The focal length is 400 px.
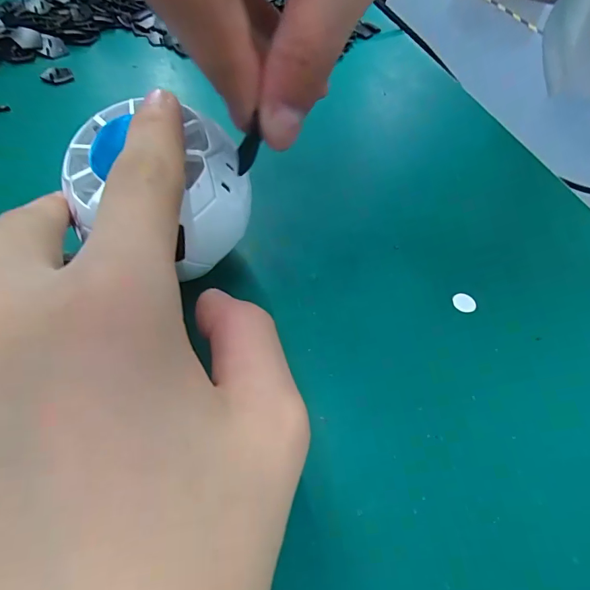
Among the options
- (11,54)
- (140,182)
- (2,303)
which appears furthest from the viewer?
(11,54)

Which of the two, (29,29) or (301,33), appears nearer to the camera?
(301,33)

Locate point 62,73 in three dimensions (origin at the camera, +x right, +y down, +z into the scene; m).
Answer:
(-0.152, -0.145, 0.265)

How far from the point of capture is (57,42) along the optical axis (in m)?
0.283

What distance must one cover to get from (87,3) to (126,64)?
0.069 metres

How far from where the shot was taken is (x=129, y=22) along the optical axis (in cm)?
32.0

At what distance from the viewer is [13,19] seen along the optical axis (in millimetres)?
285

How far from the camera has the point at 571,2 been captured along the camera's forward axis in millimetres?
240

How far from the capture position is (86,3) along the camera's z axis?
12.72 inches

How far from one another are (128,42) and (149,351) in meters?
0.333

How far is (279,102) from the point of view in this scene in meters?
0.115

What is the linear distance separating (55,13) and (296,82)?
1.024 feet

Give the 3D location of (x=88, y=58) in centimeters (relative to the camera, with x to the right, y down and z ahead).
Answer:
(-15.1, -17.2, 29.5)

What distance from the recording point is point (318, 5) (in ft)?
0.338

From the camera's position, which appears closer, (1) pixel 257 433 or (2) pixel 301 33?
(1) pixel 257 433

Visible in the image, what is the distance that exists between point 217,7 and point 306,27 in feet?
0.077

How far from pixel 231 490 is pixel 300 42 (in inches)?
4.26

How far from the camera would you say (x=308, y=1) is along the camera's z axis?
10.4cm

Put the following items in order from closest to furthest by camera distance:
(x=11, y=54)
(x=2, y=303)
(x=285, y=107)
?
1. (x=2, y=303)
2. (x=285, y=107)
3. (x=11, y=54)

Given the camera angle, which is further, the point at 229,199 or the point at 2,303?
the point at 229,199

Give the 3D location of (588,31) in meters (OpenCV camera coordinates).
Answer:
(0.180, -0.161, 0.248)

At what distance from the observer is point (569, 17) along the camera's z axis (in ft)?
0.812

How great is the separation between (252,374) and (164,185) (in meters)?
0.051
